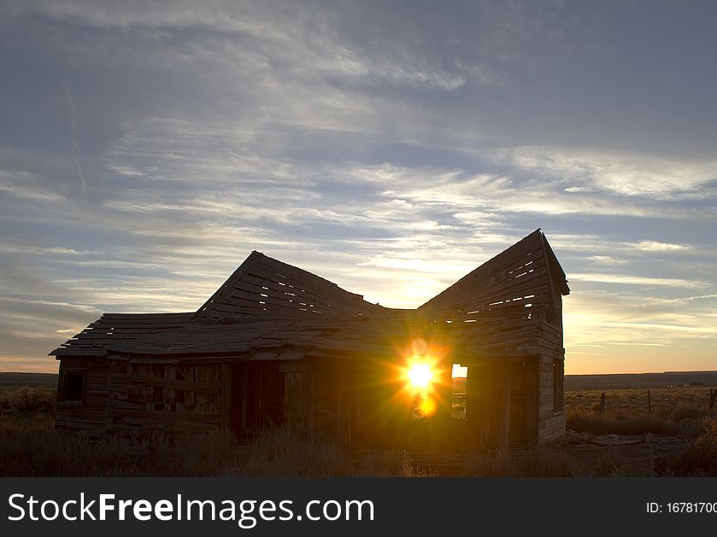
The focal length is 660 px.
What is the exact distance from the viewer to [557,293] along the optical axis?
22.2 m

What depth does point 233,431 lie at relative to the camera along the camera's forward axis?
16143 mm

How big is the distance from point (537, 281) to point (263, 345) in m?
8.29

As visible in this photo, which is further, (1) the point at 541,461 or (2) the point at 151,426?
(2) the point at 151,426

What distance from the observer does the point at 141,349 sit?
55.9 ft

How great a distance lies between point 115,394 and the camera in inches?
704

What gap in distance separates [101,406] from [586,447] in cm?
1337

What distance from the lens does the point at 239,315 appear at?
799 inches

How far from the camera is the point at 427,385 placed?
715 inches

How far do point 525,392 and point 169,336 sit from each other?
979cm

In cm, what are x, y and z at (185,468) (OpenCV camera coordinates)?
(-298, 344, 1137)

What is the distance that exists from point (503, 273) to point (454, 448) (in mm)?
6154

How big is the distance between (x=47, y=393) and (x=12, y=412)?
651 centimetres

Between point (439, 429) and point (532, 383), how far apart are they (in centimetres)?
272

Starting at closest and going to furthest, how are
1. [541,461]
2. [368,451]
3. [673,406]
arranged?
[541,461] → [368,451] → [673,406]

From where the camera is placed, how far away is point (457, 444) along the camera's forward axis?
1713 cm

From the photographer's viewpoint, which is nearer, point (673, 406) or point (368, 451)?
point (368, 451)

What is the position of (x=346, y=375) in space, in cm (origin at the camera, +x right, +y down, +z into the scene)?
(-30, 266, 1641)

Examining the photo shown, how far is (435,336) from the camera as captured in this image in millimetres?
17619

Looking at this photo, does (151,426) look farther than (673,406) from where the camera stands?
No

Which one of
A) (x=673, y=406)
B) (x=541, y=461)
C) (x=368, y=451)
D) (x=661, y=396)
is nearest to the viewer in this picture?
(x=541, y=461)

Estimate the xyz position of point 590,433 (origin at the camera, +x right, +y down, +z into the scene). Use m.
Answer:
(8.22, 5.84, 23.21)

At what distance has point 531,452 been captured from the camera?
38.7 ft
